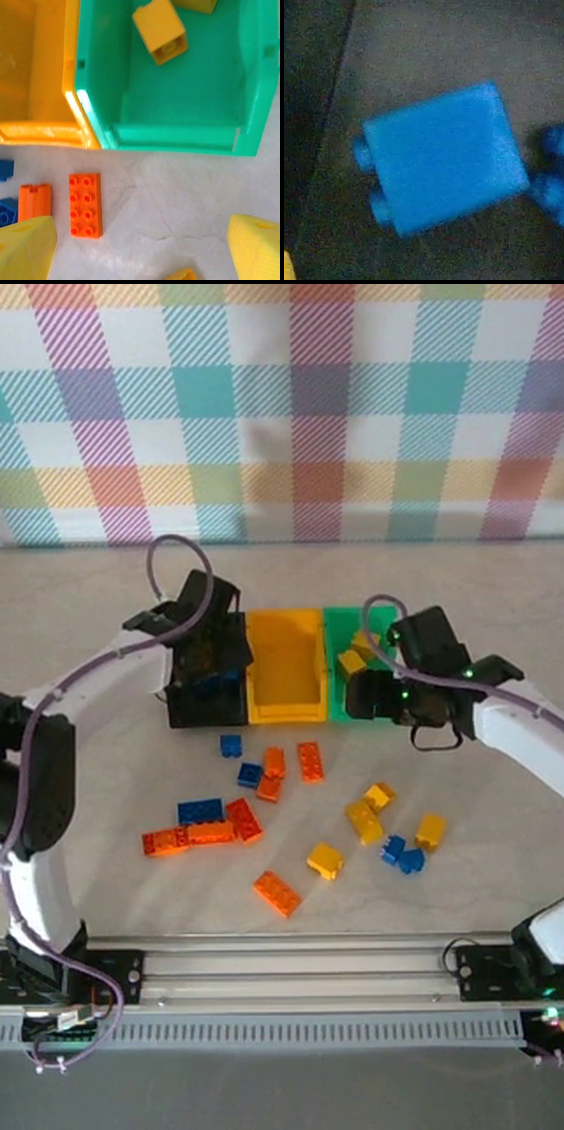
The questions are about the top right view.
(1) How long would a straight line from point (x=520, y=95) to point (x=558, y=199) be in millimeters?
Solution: 43 millimetres.
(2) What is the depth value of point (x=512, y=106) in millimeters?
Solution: 179 millimetres.
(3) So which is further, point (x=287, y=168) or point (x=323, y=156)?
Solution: Point (x=323, y=156).
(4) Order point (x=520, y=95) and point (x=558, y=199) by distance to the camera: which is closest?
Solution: Point (x=558, y=199).
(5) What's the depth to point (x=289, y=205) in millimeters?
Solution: 159 millimetres.
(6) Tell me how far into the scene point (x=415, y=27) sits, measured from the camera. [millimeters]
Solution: 179 millimetres.
